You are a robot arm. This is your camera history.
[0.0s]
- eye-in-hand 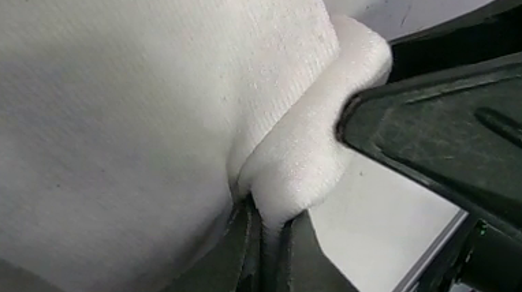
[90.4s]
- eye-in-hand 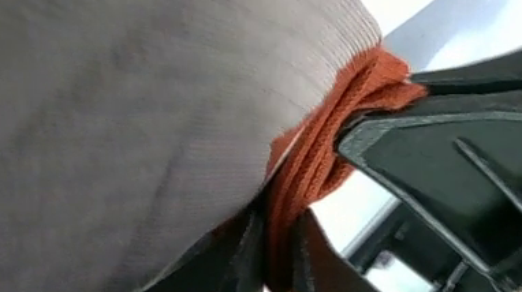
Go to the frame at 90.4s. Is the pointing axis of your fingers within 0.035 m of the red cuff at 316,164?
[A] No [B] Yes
B
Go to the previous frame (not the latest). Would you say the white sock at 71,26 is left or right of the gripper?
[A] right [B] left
B
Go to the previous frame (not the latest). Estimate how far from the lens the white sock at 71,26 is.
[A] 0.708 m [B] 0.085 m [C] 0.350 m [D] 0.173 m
B
